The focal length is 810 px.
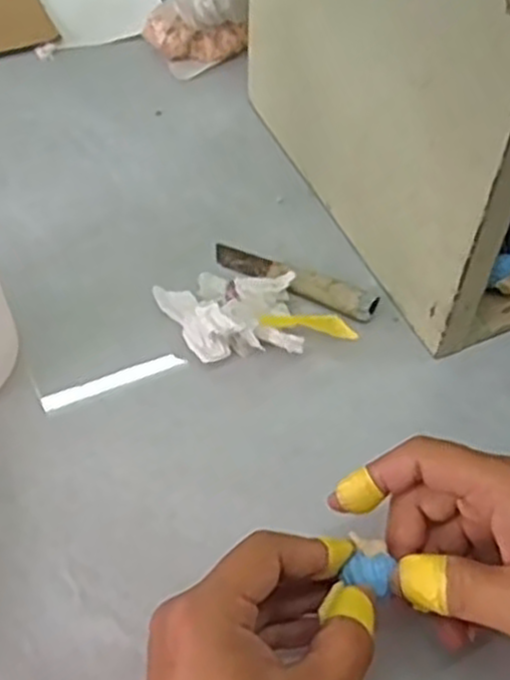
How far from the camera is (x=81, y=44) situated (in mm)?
696

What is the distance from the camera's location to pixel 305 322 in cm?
50.3

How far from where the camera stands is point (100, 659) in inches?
15.62

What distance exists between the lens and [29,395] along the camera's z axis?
47.9 centimetres

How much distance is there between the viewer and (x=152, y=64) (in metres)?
0.676

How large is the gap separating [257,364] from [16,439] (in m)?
0.148

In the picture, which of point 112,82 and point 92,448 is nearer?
point 92,448

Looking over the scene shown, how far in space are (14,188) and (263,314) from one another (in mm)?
218

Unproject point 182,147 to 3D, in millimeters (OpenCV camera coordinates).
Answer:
(-56, -149, 625)

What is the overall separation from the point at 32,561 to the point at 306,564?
15.9cm

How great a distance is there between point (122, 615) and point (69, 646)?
0.029m

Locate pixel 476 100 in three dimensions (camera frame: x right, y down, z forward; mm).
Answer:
(106, -115, 384)

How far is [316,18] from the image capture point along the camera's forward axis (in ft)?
1.673

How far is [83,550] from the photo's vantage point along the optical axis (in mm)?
430

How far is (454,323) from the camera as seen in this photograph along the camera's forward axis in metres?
0.483

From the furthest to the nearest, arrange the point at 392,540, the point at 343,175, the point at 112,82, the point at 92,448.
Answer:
the point at 112,82 → the point at 343,175 → the point at 92,448 → the point at 392,540

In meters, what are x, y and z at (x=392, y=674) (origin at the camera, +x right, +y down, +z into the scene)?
(0.066, 0.161, 0.389)

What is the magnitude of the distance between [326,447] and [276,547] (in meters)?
0.130

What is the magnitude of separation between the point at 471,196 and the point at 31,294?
0.284m

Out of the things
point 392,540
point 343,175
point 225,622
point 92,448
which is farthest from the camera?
point 343,175

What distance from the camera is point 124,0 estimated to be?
0.735 m

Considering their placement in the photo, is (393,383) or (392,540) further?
(393,383)

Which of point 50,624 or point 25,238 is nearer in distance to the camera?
point 50,624
